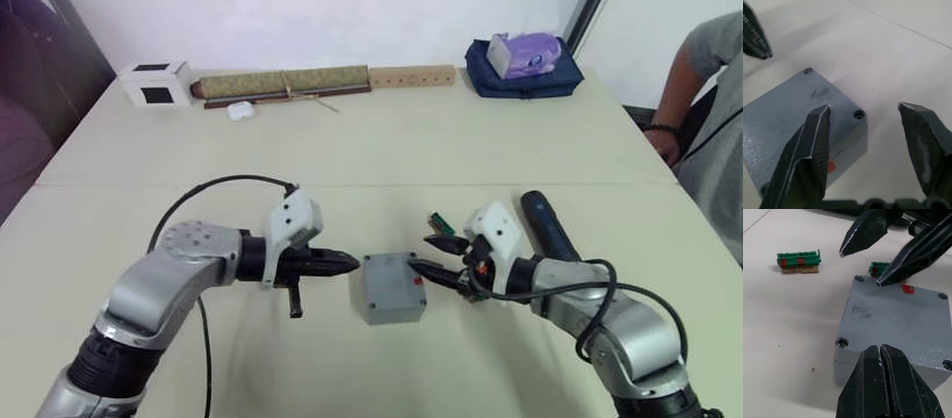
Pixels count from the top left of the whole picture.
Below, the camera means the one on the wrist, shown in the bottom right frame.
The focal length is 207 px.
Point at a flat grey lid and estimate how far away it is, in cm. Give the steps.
Location: (899, 322)
Edges: (841, 318), (951, 326)
Apparent span = √((951 - 841)² + (326 - 318)²) = 110 px
Actual span ≈ 7.4 cm
Depth = focal length × actual span / apparent span = 207 × 7.4 / 110 = 13.9 cm
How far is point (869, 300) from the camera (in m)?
0.141
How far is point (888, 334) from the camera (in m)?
0.129
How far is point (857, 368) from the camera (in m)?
0.076
